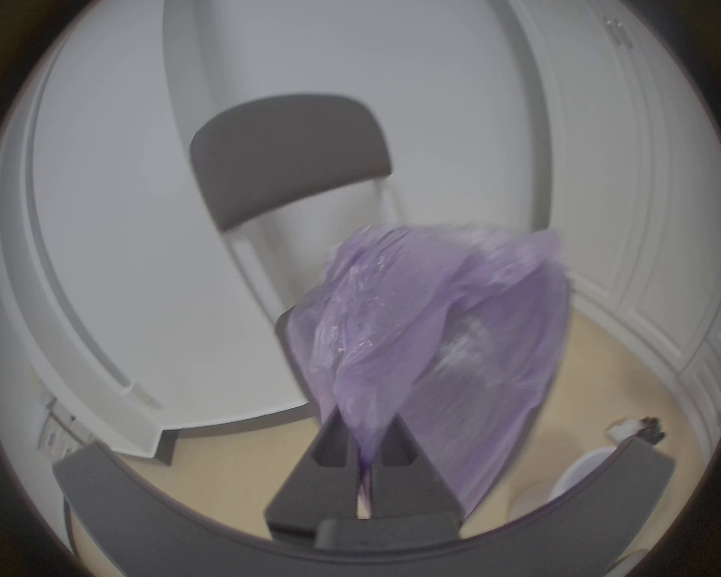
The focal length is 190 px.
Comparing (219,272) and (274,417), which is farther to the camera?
(274,417)

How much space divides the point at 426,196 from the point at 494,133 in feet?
1.435

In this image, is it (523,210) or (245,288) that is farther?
(523,210)

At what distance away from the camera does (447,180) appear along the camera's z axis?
0.623m

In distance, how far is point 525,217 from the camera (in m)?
0.793

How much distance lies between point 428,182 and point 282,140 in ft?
1.707

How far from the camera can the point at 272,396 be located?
1.645 ft

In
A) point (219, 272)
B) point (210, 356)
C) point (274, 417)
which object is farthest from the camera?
point (274, 417)

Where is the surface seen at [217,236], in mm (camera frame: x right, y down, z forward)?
(-259, -94, 294)

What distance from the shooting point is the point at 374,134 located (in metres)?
0.353

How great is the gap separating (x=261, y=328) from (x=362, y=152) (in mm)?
434

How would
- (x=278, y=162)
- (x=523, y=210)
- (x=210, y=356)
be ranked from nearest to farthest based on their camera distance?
(x=278, y=162)
(x=210, y=356)
(x=523, y=210)

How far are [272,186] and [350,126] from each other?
0.205 meters

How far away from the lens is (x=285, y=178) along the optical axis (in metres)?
0.287

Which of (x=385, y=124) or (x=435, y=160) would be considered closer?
(x=385, y=124)

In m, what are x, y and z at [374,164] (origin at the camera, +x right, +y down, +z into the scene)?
(0.028, -0.266, 0.375)

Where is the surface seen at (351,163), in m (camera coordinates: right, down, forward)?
(-0.020, -0.248, 0.345)

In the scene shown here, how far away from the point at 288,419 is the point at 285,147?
2.463 ft

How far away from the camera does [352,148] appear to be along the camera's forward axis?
1.103 feet

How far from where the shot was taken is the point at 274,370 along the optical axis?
0.460 m

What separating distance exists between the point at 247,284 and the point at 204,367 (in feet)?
0.980

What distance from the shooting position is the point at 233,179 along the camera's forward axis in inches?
9.44

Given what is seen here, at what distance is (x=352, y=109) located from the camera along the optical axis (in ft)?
1.030
